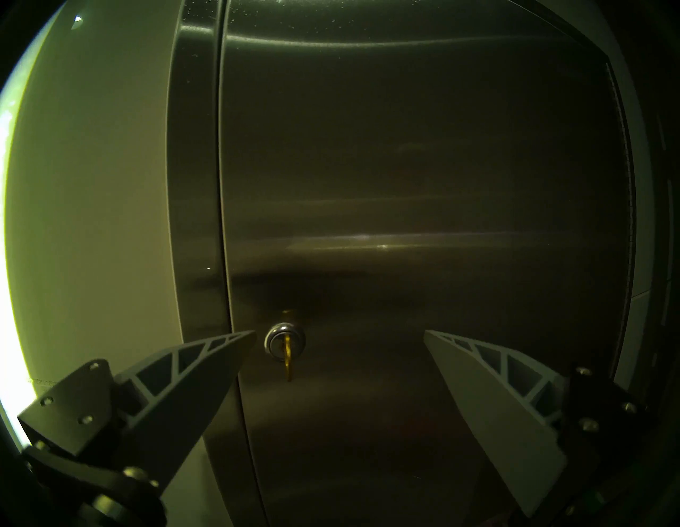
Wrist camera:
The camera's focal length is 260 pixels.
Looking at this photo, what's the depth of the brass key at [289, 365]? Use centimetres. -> approx. 13.5 cm
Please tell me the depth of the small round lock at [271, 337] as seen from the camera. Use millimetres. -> approx. 134 mm
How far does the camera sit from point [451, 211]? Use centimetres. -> approx. 15.1 cm
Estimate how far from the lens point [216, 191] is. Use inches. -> approx. 4.8 in
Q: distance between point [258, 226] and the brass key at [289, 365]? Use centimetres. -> approx. 7.5 cm
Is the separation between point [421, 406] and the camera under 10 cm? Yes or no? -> no
